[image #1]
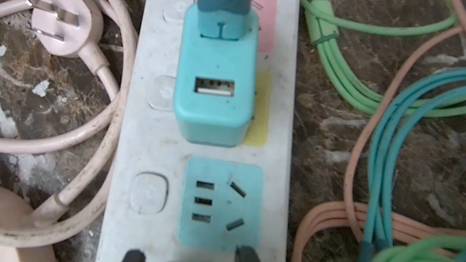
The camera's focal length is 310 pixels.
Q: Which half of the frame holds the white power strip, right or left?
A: left
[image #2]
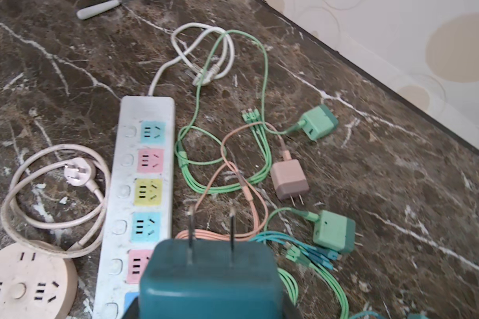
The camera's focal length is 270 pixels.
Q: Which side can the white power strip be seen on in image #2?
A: left
